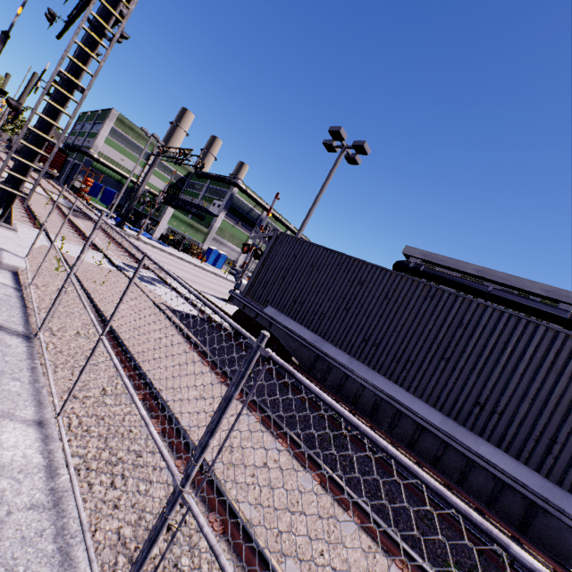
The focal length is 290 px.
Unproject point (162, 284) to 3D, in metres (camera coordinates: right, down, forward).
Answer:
(-5.51, -0.06, 12.73)

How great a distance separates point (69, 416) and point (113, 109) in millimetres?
58254

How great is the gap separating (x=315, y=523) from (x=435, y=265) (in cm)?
2384

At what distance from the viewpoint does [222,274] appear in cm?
3938

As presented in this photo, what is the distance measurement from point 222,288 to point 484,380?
22.9m

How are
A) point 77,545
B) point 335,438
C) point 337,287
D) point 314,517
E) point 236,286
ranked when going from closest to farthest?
point 77,545 < point 314,517 < point 335,438 < point 337,287 < point 236,286

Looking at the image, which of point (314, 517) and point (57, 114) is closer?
point (314, 517)

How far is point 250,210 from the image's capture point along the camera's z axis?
52.4 meters

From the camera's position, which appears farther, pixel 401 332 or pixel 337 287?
pixel 337 287

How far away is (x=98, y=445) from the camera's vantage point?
3.15 metres

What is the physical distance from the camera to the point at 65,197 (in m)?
28.8

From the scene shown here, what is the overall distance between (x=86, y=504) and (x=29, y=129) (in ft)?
34.1

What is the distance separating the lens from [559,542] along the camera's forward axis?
4277mm

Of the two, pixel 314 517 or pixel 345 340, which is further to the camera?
pixel 345 340

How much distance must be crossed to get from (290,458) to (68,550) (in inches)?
123

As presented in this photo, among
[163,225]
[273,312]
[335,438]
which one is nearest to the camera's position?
[335,438]

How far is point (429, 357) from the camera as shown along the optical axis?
610 cm

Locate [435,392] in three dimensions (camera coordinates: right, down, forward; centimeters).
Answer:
(307, 219, 586)

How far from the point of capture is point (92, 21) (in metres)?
8.59

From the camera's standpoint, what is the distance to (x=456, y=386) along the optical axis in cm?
569

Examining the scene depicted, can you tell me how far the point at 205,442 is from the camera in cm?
181

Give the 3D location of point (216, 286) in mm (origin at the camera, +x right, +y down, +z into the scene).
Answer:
(-6074, 39, 25078)

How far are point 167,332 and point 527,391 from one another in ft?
25.1
